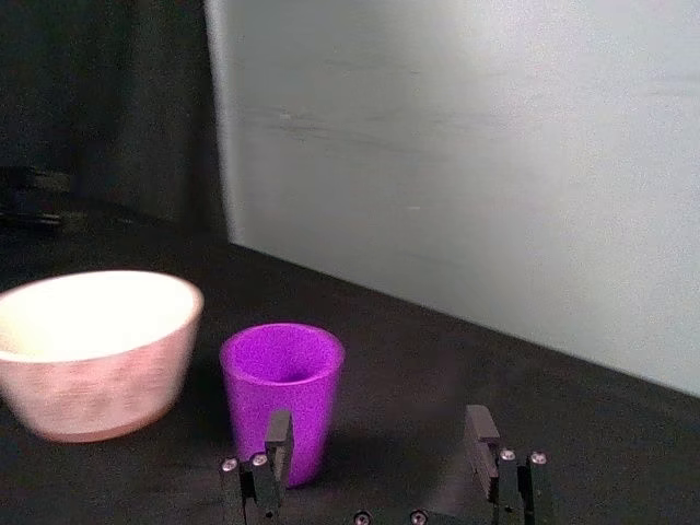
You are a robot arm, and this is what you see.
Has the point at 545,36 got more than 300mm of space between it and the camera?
Yes
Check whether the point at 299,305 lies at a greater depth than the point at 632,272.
No
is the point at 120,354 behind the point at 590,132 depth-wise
No
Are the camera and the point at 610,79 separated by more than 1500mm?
No
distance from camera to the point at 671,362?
651mm
